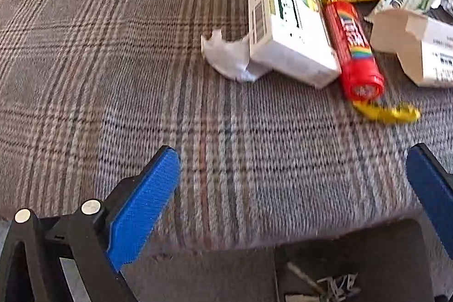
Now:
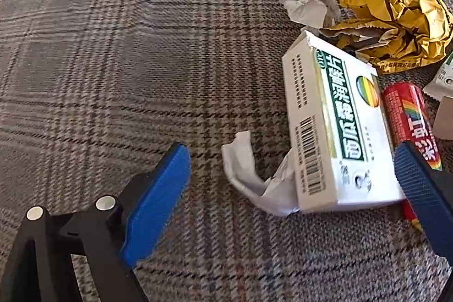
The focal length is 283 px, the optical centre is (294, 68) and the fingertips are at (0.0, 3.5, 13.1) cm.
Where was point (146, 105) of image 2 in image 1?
[148, 20]
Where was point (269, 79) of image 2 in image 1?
[240, 5]
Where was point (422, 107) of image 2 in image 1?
[355, 18]
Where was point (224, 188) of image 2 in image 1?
[199, 67]
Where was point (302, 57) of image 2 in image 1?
out of view
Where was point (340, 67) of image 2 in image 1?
out of view
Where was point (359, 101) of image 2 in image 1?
[300, 3]
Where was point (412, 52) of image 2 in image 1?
out of view
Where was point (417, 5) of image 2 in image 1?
out of view
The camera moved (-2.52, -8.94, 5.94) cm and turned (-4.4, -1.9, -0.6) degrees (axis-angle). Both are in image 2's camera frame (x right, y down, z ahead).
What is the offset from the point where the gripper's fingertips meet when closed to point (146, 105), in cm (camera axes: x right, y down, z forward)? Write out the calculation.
In image 1: (148, 20)
Lens distortion: too large to triangulate
Depth by eye ≈ 17.6 cm
Right of the camera ≈ -10.3 cm
Down from the camera ≈ 2.5 cm
Offset = (right, down, depth) - fingertips = (-10.3, 2.5, 17.6) - (0.0, 3.5, 13.1) = (-10.3, -1.0, 4.5) cm
Would the fingertips close on that exact spot? no
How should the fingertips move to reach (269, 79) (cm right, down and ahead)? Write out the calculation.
In image 1: (240, 5)
Lens distortion: small
Corrected for the turn = (240, 5) rotated by (4.4, 1.9, 0.6) degrees = (249, -18)
Parallax in y = -18 - 79 = -97 px
Pixels from centre = -18 - 68 = -86 px
Depth = (focal length × move down - pixels from centre × move ahead) / parallax = (283 × (-8.94) - (-86) × 5.94) / (-97) = (-2530.02 - (-510.84)) / (-97) = -2019.18 / (-97) = 20.8 cm
Right of the camera = (x - centre x) × depth / focal length = (269 - 294) × 20.8 / 283 = -1.8 cm
Down from the camera = (y - centre y) × depth / focal length = (79 - 68) × 20.8 / 283 = 0.8 cm
Offset = (right, down, depth) - fingertips = (-1.8, 0.8, 20.8) - (0.0, 3.5, 13.1) = (-1.8, -2.7, 7.7) cm
Would the fingertips close on that exact spot? no
